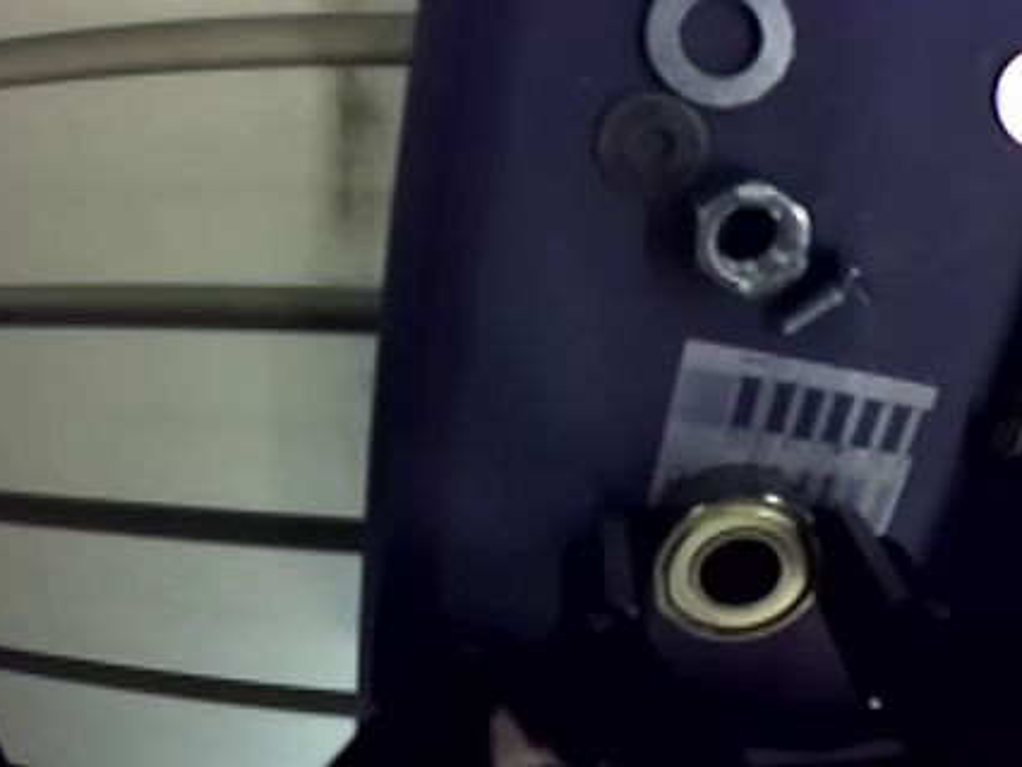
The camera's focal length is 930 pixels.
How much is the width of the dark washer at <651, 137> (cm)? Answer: That'd be about 1.8 cm.
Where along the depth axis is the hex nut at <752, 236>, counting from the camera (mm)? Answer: Maybe 145 mm.
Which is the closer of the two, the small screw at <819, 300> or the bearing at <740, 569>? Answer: The small screw, by the look of it.
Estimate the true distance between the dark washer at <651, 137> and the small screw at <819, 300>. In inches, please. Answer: Estimated: 1.5 in.
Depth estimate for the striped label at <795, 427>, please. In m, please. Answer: The camera is 0.169 m from the striped label at <795, 427>.
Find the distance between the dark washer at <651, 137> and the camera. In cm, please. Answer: It's about 14.2 cm away.
